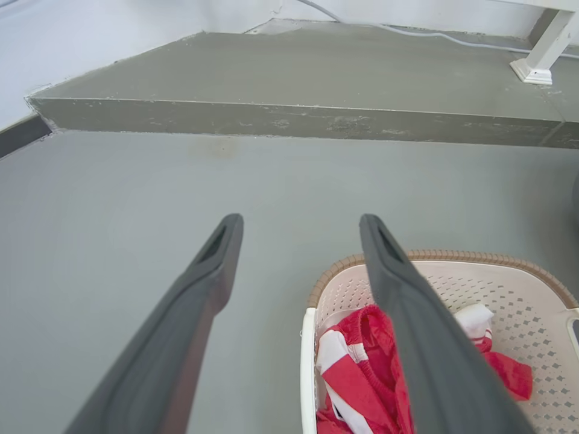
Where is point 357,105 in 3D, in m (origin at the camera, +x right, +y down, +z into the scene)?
(0.117, -0.195, 0.504)

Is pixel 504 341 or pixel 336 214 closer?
pixel 504 341

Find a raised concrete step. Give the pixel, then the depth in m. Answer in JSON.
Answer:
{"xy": [297, 120], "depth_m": 0.520}

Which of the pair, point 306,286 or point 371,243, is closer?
point 371,243

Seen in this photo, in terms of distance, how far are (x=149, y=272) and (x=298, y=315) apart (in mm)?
214

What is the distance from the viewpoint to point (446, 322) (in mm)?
65

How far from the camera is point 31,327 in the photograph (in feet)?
1.202

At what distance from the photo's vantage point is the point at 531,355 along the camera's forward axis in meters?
0.314

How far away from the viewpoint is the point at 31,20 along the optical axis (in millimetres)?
400

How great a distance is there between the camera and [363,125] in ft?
1.738

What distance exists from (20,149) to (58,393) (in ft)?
1.408

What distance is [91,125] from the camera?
1.717ft

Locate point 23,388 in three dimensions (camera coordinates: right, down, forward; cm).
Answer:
(-31.3, 20.3, 33.3)

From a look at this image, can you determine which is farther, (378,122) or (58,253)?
(378,122)

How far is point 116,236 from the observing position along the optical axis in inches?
17.12

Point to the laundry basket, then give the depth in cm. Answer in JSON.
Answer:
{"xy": [515, 290], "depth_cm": 31.6}

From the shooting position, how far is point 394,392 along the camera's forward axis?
0.956 ft

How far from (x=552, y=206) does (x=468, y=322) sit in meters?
0.326

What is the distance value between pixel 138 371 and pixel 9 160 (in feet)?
2.132
